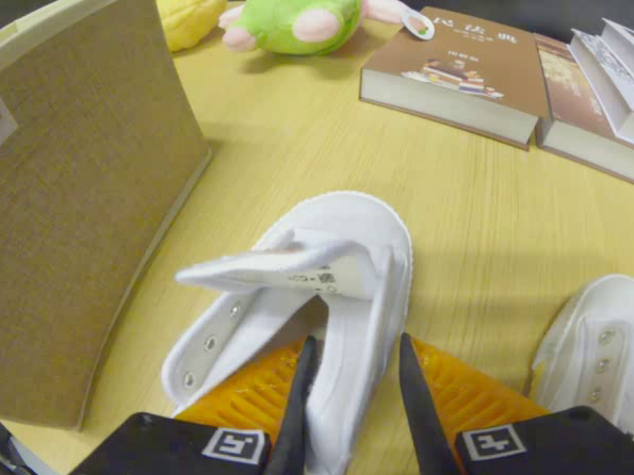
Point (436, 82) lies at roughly 260 millimetres from the camera.
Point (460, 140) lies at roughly 273 millimetres from the camera.
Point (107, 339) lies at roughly 193 millimetres from the camera.
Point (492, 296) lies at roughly 199 millimetres from the camera.
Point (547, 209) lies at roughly 231 millimetres from the camera.
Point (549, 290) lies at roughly 197 millimetres from the camera.
